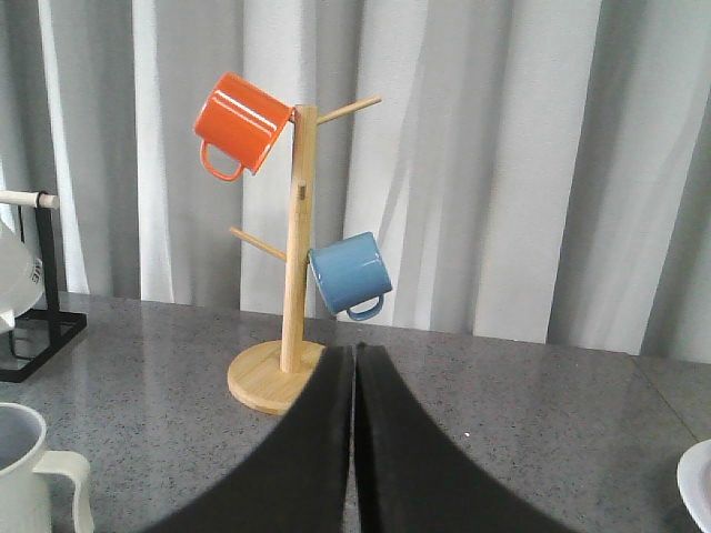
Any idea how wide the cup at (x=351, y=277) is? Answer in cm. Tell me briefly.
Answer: For the cup at (x=351, y=277), the width is 7 centimeters.
